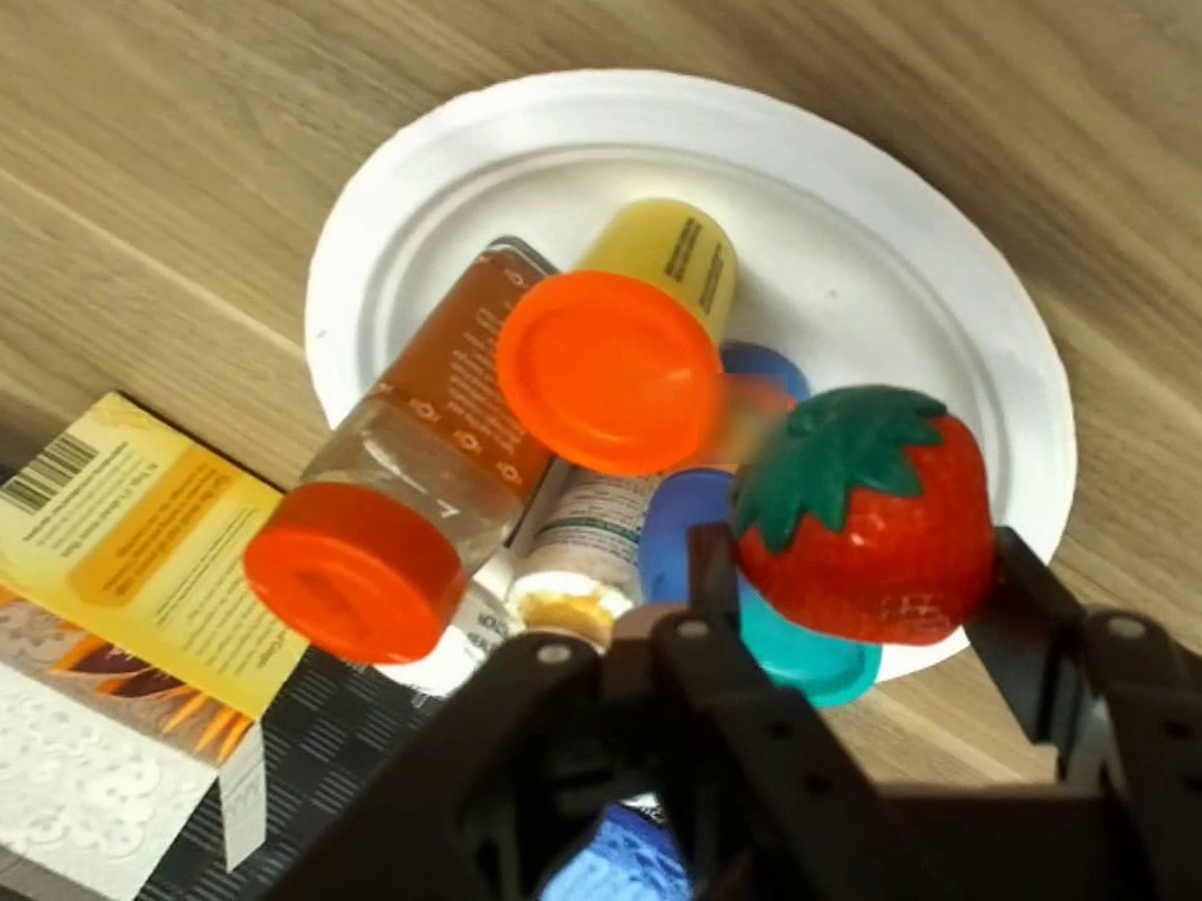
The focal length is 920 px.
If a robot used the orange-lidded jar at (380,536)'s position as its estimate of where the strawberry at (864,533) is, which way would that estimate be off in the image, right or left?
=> left
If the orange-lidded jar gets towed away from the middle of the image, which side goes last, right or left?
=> right
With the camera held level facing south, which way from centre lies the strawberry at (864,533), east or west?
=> west
